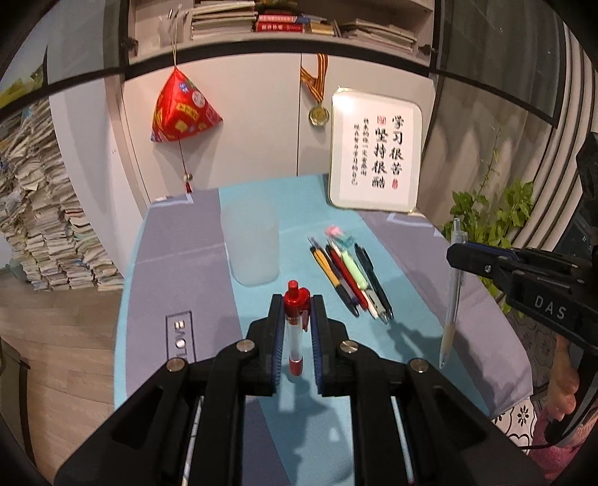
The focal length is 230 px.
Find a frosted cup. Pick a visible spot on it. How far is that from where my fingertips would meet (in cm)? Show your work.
Where the fingertips would meet: pixel (299, 303), depth ≈ 13.1 cm
Frosted cup: pixel (250, 220), depth ≈ 27.9 cm
Forward = object depth - fingertip depth = 27.9 - 13.1 = 14.8 cm
Right of the fingertips ≈ -6.2 cm
Down from the fingertips ≈ -6.4 cm
Distance = √(forward² + right² + down²) = √(14.8² + (-6.2)² + (-6.4)²) = 17.3 cm
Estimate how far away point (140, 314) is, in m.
0.251
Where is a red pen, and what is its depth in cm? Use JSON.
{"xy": [335, 257], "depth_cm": 33.4}
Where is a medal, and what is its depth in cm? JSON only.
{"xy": [318, 113], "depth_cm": 60.6}
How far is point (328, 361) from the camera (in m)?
0.071
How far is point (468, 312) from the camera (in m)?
0.271
